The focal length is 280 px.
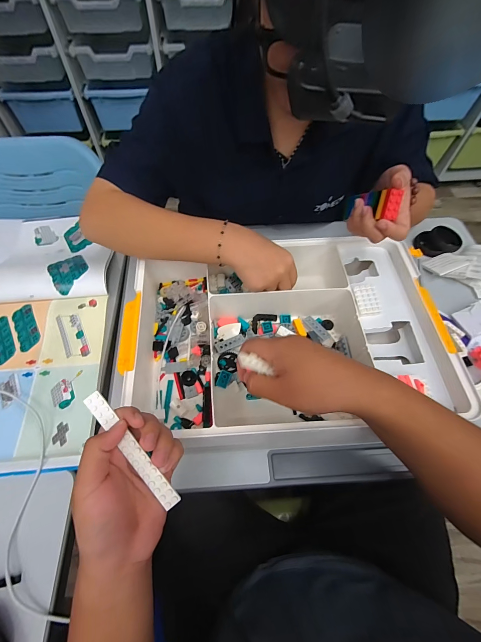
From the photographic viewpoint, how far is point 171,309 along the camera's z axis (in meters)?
0.46

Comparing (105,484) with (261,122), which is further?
(261,122)

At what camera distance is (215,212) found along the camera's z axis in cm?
54.6

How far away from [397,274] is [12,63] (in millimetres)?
1493

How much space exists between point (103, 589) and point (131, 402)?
6.72 inches

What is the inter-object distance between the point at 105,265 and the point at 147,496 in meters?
0.40

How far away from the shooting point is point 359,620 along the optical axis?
0.845ft

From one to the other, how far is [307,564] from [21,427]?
17.20 inches

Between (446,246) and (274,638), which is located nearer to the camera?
(274,638)

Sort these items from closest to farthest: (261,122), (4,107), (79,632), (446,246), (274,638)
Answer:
(79,632)
(274,638)
(261,122)
(446,246)
(4,107)

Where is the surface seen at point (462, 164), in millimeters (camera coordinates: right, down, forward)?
(1074, -744, 1550)

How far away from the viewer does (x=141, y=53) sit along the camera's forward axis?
3.655ft

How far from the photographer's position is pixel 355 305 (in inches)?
16.49

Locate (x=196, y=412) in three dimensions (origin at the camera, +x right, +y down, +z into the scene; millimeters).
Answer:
(-63, 130, 380)

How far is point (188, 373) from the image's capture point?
1.322 ft

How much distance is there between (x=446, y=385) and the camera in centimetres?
37.6

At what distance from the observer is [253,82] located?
456 mm

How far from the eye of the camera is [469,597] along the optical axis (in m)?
0.69

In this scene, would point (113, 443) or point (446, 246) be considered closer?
point (113, 443)

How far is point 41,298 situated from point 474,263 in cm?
75.8

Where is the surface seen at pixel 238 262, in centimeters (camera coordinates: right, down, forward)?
(-0.4, -7.4, 38.8)

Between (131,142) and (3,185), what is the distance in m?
0.52

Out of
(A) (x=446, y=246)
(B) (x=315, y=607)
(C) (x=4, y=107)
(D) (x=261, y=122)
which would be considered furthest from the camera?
(C) (x=4, y=107)
